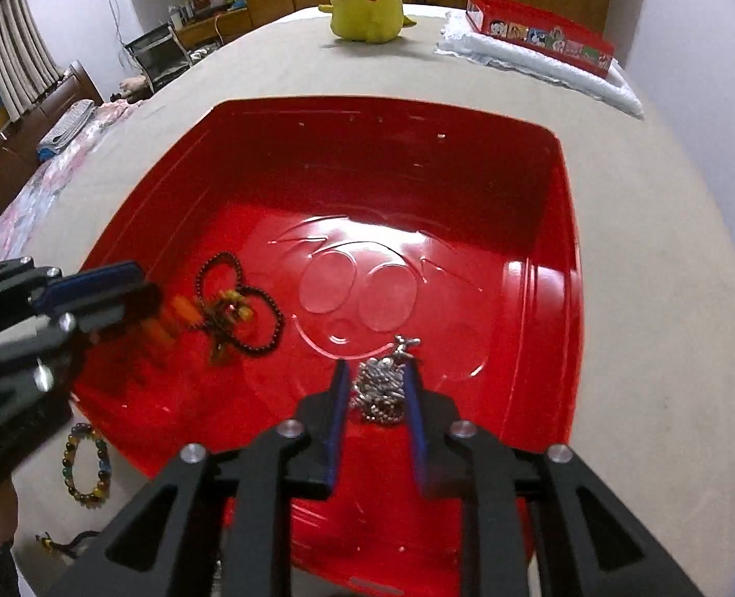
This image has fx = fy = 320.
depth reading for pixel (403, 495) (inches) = 5.2
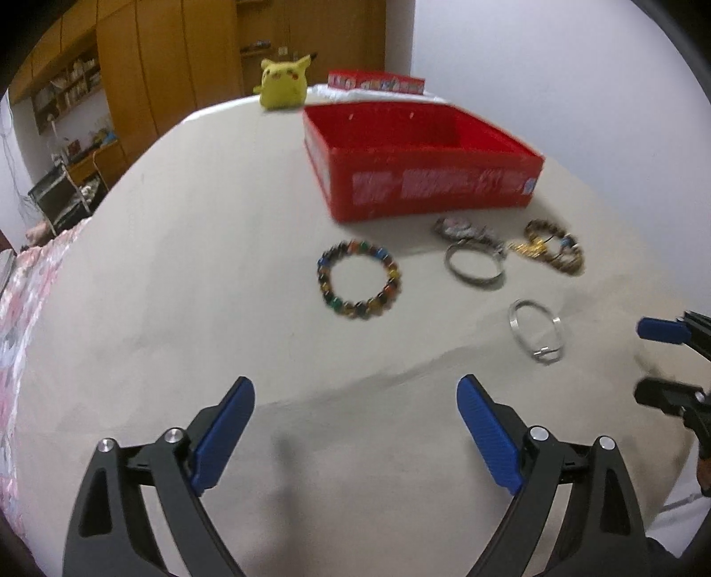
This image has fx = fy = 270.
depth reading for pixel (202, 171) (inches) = 12.9
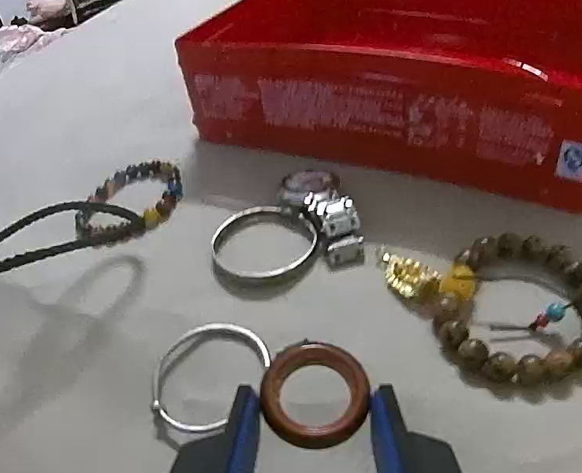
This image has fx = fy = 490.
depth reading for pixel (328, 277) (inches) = 8.1
